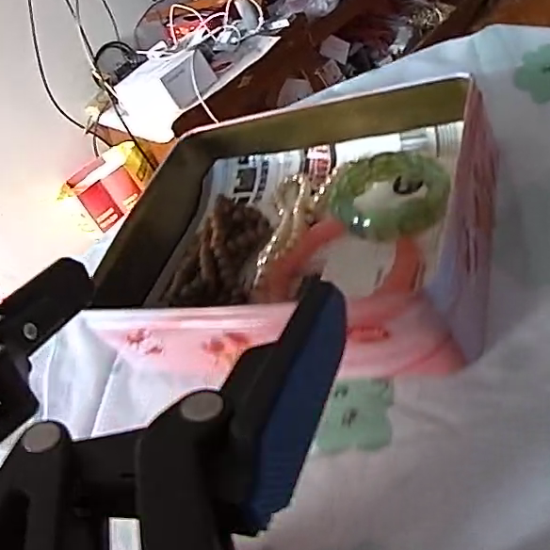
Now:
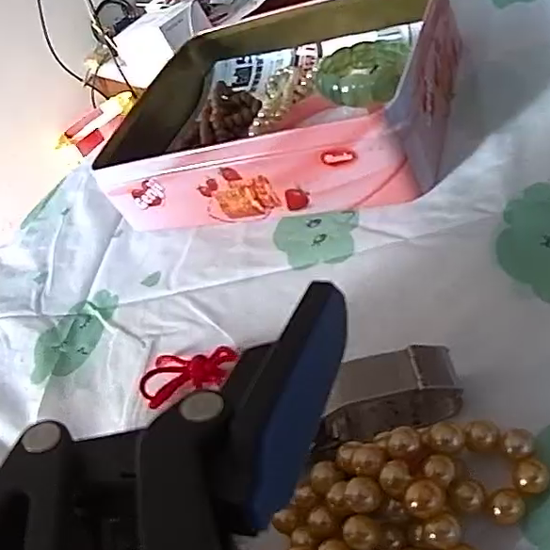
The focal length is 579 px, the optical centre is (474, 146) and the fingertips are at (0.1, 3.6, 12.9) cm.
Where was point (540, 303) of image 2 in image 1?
out of view
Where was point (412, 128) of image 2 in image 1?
[456, 302]
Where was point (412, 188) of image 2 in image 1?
[455, 360]
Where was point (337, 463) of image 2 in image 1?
out of view
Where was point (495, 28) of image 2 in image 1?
[537, 134]
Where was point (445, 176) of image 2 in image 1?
[494, 342]
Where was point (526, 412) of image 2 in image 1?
out of view
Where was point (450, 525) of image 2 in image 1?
out of view
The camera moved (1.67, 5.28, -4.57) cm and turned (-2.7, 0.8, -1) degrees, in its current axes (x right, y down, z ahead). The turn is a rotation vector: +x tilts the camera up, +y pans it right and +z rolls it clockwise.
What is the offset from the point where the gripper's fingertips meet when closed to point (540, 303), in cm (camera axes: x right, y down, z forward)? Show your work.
Same point in image 1: out of view, so can't triangulate
Estimated depth ≈ 19.5 cm
Right of the camera ≈ 2.3 cm
Down from the camera ≈ 5.5 cm
Offset = (right, down, depth) - fingertips = (2.3, 5.5, 19.5) - (0.1, 3.6, 12.9) = (2.2, 1.9, 6.6) cm
Is that point where the fingertips would close? no
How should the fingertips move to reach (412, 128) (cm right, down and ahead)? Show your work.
Same point in image 1: (456, 302)
Lens distortion: small
Corrected for the turn = (456, 302) rotated by (2.7, -0.8, 1) degrees = (446, 273)
Shift in y = 273 - 128 = 145 px
Pixels from centre = 273 - 146 = 127 px
Depth = (focal length × move down - pixels from centre × move ahead) / shift = (579 × 5.28 - 127 × (-4.57)) / 145 = (3057.12 - (-580.39)) / 145 = 3637.51 / 145 = 25.1 cm
Right of the camera = (x - centre x) × depth / focal length = (412 - 474) × 25.1 / 579 = -2.7 cm
Down from the camera = (y - centre y) × depth / focal length = (128 - 146) × 25.1 / 579 = -0.8 cm
Offset = (right, down, depth) - fingertips = (-2.7, -0.8, 25.1) - (0.1, 3.6, 12.9) = (-2.8, -4.4, 12.2) cm
Is that point where the fingertips would close? no
